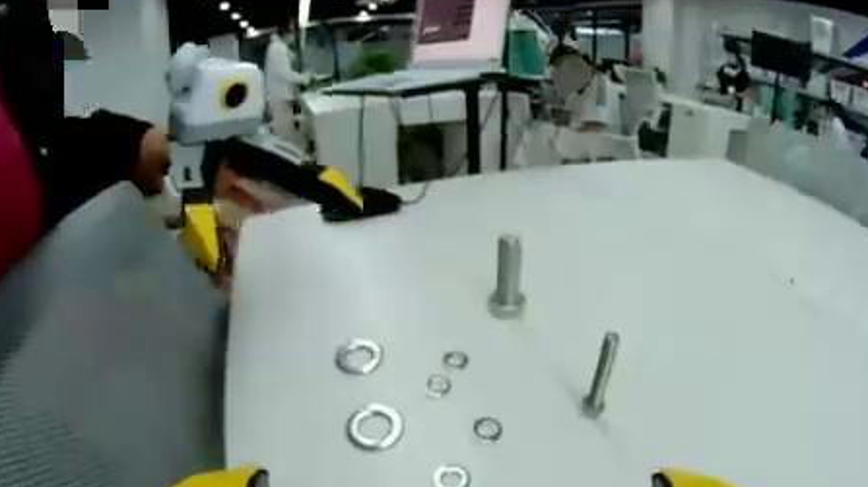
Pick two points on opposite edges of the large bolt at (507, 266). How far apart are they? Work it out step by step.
Physical span ≈ 6.7 cm
Endpoints: (507, 235), (507, 317)
Span in the image = 317 − 235 = 82 px
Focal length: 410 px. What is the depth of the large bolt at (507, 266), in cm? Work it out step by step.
Distance = focal length × physical span ÷ span in the image = 410 × 6.7 ÷ 82 = 33.5 cm
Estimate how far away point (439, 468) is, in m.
0.220
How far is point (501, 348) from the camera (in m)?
0.308
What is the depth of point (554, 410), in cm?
25.2
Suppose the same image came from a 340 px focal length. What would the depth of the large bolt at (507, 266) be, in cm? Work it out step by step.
Distance = focal length × physical span ÷ span in the image = 340 × 6.7 ÷ 82 = 27.8 cm
